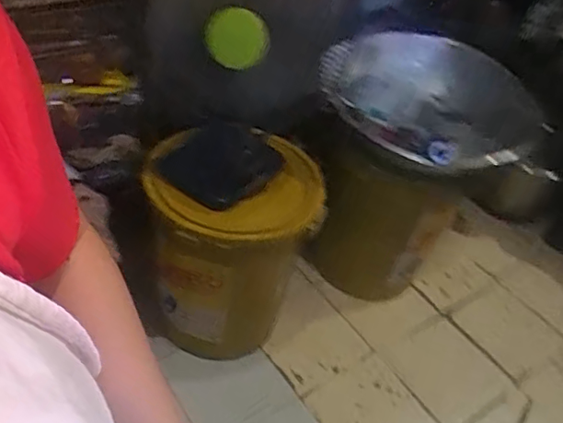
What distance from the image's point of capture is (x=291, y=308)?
71.09 inches

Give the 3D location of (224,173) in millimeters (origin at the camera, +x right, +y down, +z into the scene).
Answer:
(-156, -103, 1464)

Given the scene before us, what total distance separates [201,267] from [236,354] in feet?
1.269

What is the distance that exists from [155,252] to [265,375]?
1.683ft

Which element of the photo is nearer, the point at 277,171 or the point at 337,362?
the point at 277,171

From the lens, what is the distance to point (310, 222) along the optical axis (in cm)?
133.2

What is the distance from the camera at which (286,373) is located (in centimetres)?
161.2

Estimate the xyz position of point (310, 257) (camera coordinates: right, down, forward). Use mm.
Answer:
(116, 190, 2219)

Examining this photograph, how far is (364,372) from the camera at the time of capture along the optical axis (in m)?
1.643

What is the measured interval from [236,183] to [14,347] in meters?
1.275

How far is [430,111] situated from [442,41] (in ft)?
0.670

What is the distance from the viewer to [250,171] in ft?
4.674

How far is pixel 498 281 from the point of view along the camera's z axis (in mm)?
2452

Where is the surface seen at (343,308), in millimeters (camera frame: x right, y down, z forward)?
(207, 328, 1833)

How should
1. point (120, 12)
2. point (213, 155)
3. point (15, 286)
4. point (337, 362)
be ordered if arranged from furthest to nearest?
point (337, 362)
point (213, 155)
point (120, 12)
point (15, 286)

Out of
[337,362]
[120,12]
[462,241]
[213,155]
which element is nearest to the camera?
[120,12]

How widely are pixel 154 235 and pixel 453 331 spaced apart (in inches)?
44.68

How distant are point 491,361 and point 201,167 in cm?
118.9

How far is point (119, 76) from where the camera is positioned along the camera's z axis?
143.5cm

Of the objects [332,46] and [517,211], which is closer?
[332,46]

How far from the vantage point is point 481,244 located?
2379 millimetres

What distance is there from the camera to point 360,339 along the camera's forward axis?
173.8 centimetres

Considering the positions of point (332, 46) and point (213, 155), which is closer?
point (213, 155)
